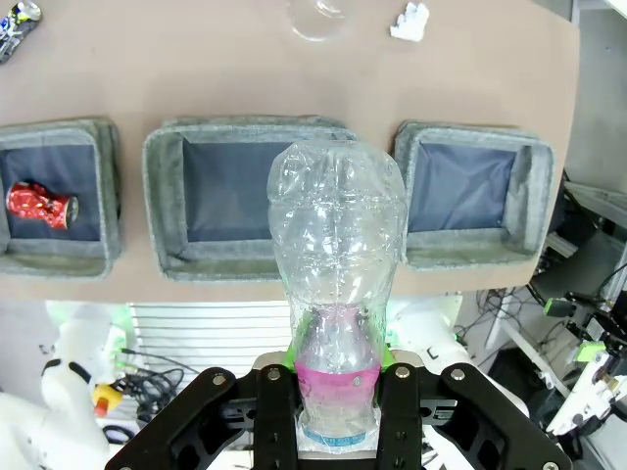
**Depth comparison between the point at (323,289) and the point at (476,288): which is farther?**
The point at (476,288).

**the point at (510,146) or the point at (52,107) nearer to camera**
The point at (52,107).

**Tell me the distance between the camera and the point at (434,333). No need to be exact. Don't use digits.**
Seven hundred seventy-four millimetres.

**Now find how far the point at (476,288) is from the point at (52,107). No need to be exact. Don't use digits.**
Eight hundred fifty-four millimetres.

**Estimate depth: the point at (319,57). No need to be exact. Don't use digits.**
Four hundred sixty-five millimetres.

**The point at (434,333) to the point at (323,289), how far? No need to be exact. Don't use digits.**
Seven hundred fifty millimetres.

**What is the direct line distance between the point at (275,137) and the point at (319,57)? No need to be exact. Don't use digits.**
One hundred thirty-five millimetres.

